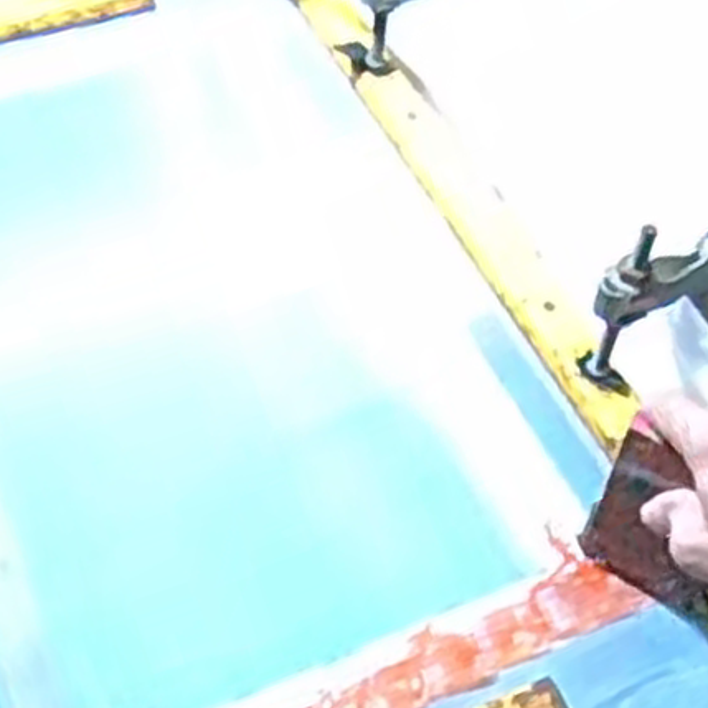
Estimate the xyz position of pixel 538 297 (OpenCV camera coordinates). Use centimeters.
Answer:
(10.8, -3.3, 68.1)

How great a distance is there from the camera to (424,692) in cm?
54.1

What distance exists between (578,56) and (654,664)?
0.393 metres

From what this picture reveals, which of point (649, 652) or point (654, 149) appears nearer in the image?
point (649, 652)

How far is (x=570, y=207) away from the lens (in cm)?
73.5

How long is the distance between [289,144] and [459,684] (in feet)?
1.469

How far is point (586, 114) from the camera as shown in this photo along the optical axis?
749mm

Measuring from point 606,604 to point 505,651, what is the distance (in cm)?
5.9

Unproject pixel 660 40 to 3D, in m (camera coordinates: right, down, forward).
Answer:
(0.192, -0.196, 0.733)

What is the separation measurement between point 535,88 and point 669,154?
0.097m

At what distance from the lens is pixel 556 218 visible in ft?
2.386

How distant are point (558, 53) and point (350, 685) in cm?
42.9

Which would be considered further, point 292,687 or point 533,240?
point 533,240

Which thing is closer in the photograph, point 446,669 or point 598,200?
point 446,669

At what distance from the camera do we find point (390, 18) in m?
0.795

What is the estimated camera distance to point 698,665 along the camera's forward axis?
0.554 meters

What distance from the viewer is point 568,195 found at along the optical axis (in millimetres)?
740

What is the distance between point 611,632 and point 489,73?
38.4 centimetres

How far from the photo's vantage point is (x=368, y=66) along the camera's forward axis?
80.1 centimetres

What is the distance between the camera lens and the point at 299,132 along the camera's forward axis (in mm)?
855

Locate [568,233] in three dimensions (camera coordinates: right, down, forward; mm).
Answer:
(132, -74, 718)
